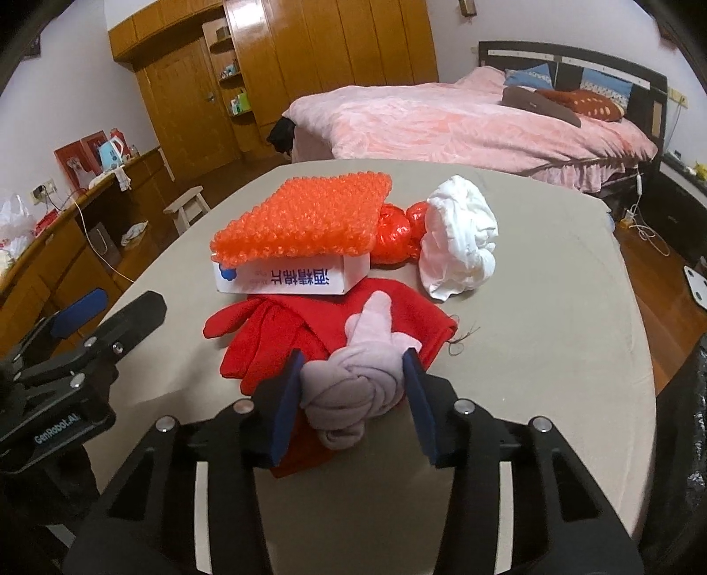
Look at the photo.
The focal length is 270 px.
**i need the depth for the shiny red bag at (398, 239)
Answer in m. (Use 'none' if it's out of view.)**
about 0.193 metres

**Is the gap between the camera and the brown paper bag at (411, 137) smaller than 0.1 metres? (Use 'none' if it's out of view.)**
none

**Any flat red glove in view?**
yes

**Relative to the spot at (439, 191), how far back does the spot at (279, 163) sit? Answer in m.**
about 2.207 metres

